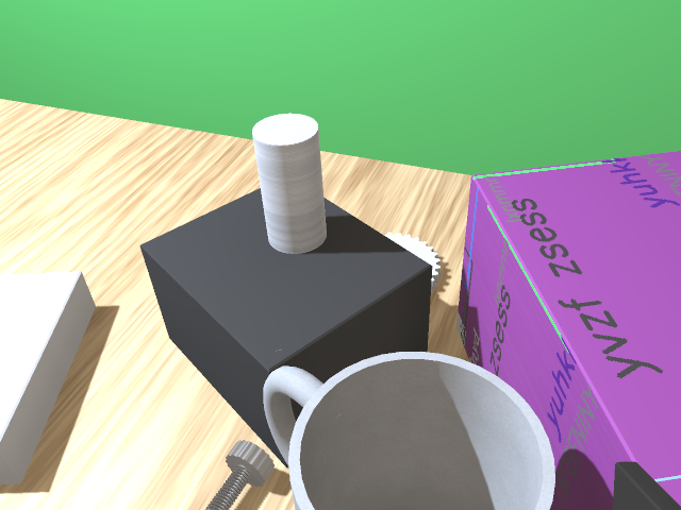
Of pixel (515,472) and the cylinder at (291,182), which sits deeper in the scene?
[A] pixel (515,472)
[B] the cylinder at (291,182)
=> B
need distance the box at (283,301) to the cylinder at (291,182)
[A] 0.049 m
[B] 0.022 m
=> A
So which is further, pixel (228,449) or pixel (653,91)?
[A] pixel (653,91)
[B] pixel (228,449)
=> A
What is the depth value of the bolt at (245,472)?
[A] 0.255 m
[B] 0.555 m
=> A
Which is closer to the camera if you compare pixel (364,386) and the box at (283,301)?
[A] pixel (364,386)
[B] the box at (283,301)
=> A
Can you estimate how far the bolt at (245,472) is from pixel (653,91)?
[A] 0.253 m
[B] 0.458 m
=> B
Judging from the image, how far is pixel (228,449) from pixel (286,180)?
[A] 0.122 m
[B] 0.209 m
=> A
